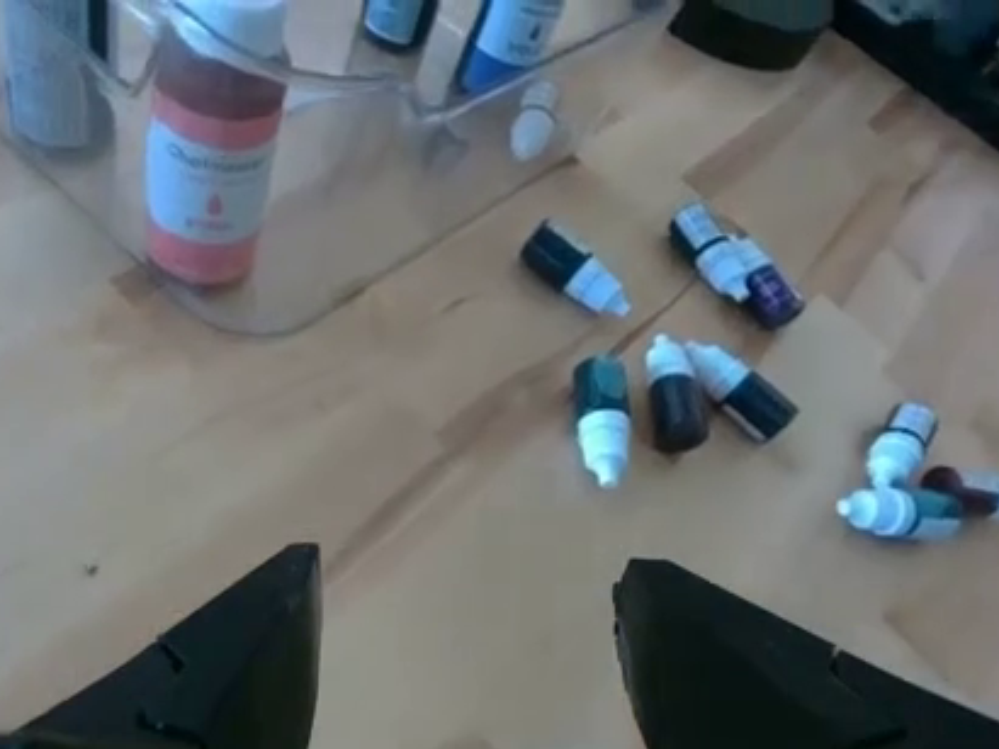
> Is it the small dropper bottle near (681, 429) or the pink-labelled bottle near (217, 105) that's closer to the gripper fingers?
the pink-labelled bottle
